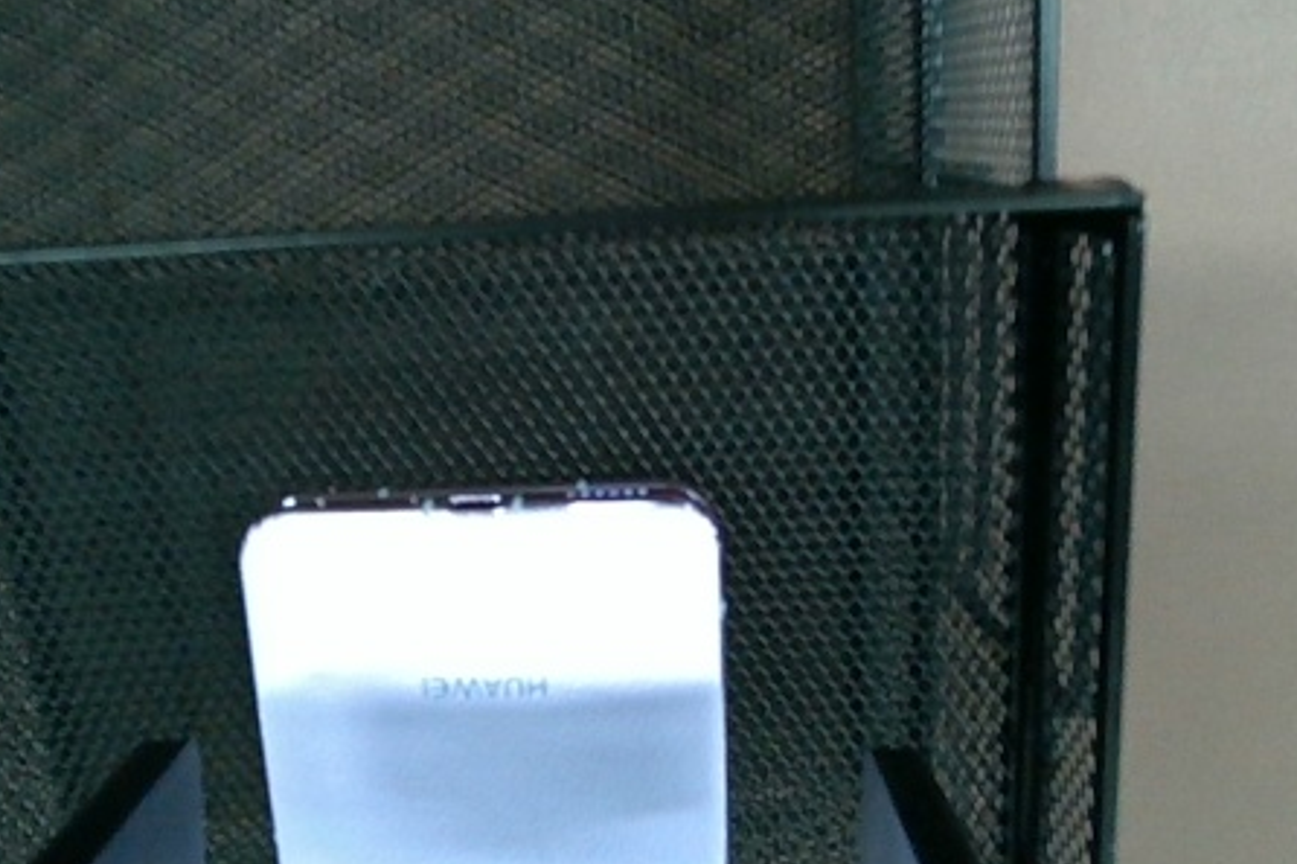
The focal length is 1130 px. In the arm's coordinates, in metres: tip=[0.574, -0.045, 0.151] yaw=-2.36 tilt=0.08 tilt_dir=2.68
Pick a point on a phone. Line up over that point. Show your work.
Phone: at (487, 743)
Going straight down, the gripper lands at: (543, 724)
Gap right in the picture ≈ -0.008 m
Gap up in the picture ≈ -0.003 m
Picture right, in the arm's axes = (cos(yaw), sin(yaw)) = (cos(-2.36), sin(-2.36)) = (-0.710, -0.704)
Picture up, in the arm's axes = (-sin(yaw), cos(yaw)) = (0.704, -0.710)
Move = gap right × picture right + gap up × picture up = -0.008 × (-0.710, -0.704) + (-0.003) × (0.704, -0.710) = (0.004, 0.008) m
New position = tip + move = (0.574, -0.045) + (0.004, 0.008) = (0.578, -0.037) m
Distance to move = √(0.004² + 0.008²) = 0.009 m
Lined up before moving (within 0.02 m)? 0.009 < 0.02, so yes
